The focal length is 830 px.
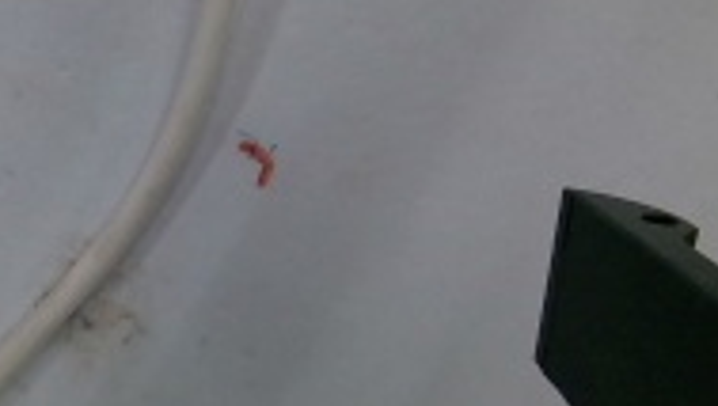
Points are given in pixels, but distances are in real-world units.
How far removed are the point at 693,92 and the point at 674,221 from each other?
0.329 ft

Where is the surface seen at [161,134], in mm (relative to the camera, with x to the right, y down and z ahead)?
(-45, -16, 184)

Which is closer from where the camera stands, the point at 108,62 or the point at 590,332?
the point at 590,332

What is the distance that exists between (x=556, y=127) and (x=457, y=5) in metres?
0.035

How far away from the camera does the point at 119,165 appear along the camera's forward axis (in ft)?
0.611

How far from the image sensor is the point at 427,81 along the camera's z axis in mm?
191

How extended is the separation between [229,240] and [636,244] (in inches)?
4.32

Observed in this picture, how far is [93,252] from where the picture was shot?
0.607ft

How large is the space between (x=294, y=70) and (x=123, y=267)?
0.061 metres

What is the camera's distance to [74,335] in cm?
19.0

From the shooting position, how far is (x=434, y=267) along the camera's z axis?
19.6cm

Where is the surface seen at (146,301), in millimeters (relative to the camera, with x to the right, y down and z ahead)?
(-50, 23, 190)

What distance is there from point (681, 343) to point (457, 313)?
0.354 ft

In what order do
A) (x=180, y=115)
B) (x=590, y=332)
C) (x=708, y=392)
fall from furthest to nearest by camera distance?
1. (x=180, y=115)
2. (x=590, y=332)
3. (x=708, y=392)

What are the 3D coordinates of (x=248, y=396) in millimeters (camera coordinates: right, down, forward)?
(-27, 46, 196)

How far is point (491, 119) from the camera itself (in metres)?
0.193

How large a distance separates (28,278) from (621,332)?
0.138 meters

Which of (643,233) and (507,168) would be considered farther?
(507,168)

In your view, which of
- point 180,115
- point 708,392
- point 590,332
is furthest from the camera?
point 180,115

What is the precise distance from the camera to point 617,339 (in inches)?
4.03

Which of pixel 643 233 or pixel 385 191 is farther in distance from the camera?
pixel 385 191

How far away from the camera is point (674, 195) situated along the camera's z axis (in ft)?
0.653

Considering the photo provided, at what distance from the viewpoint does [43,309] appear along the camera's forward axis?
18.5 centimetres
